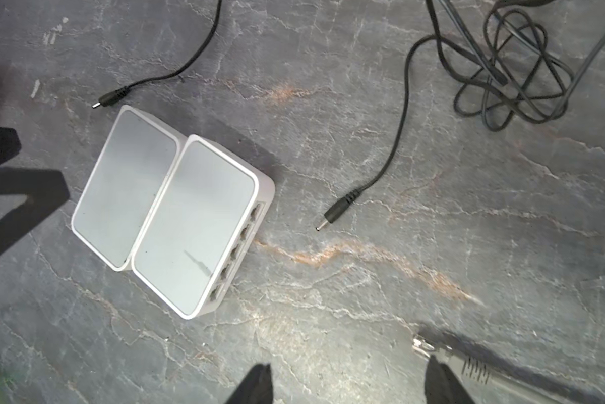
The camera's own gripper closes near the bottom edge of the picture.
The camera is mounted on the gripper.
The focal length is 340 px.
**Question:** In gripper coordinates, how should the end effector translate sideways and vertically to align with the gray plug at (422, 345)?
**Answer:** 0.045 meters right and 0.078 meters down

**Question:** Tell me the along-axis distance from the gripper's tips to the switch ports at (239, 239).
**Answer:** 0.134 meters

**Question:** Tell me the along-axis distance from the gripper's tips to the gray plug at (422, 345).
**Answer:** 0.076 meters

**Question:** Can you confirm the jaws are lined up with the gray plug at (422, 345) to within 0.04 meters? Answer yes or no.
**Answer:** no

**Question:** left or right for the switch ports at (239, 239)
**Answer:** left

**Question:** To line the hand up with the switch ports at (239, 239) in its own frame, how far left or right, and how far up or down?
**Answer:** 0.073 meters left and 0.047 meters down

